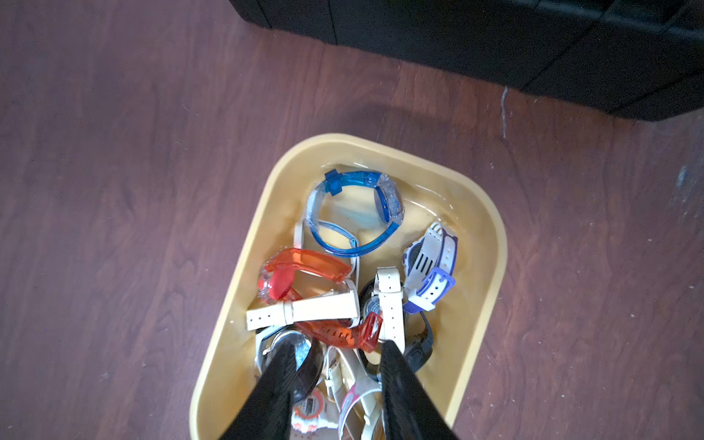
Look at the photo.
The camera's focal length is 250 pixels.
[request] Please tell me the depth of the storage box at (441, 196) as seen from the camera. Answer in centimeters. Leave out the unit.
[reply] 19.6
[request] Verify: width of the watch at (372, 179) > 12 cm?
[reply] nope
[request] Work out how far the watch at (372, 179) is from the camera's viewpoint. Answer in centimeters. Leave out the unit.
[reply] 20.6
